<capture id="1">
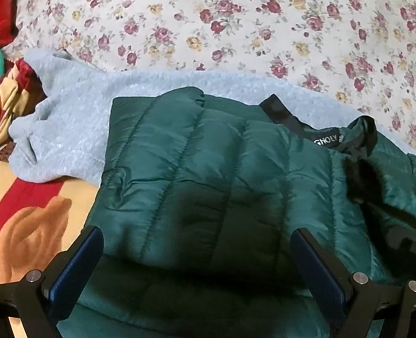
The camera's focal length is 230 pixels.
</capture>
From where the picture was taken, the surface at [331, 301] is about 67 millimeters away.
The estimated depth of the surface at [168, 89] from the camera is 304 millimeters.
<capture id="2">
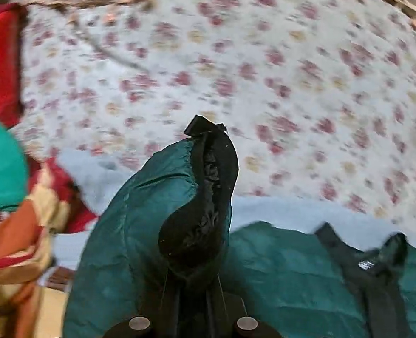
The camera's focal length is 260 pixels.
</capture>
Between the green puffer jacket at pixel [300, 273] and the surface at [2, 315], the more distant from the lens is the green puffer jacket at pixel [300, 273].
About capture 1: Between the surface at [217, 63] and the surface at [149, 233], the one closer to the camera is the surface at [149, 233].
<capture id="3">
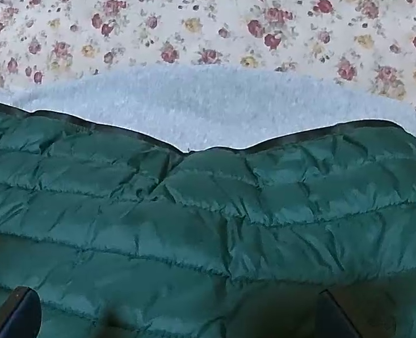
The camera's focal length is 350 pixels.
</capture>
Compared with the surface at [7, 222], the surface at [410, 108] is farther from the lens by 216 millimeters.
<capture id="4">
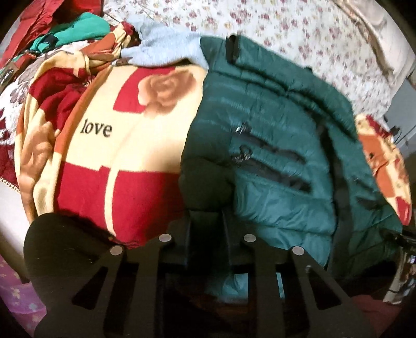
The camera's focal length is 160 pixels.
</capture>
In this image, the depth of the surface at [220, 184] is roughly 118 millimeters.
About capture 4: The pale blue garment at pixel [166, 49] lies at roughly 324 millimeters from the camera.
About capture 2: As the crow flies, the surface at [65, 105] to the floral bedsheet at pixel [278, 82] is 386 millimeters.
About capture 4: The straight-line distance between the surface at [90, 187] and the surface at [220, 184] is 147 millimeters.
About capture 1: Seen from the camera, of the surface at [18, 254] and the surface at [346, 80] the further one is the surface at [346, 80].
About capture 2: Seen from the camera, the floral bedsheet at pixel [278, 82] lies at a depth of 418 millimeters.
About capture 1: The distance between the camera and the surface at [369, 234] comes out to 171 millimeters.
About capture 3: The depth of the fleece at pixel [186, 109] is 467 millimeters.
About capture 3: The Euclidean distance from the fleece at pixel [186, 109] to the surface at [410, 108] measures 309 millimeters.
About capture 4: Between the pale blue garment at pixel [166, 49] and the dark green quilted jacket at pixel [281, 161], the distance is 391 millimeters.
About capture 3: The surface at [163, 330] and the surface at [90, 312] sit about 37 millimeters from each other.
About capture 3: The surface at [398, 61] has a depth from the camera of 450 millimeters.
